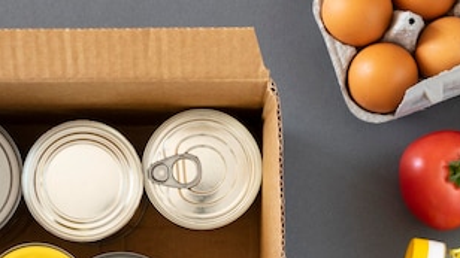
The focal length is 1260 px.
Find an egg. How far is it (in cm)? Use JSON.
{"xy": [381, 76], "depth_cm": 78.5}
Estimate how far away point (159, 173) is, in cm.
77.7
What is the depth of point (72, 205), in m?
0.78
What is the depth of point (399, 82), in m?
0.79
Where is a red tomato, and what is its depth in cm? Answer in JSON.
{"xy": [447, 178], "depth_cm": 79.2}
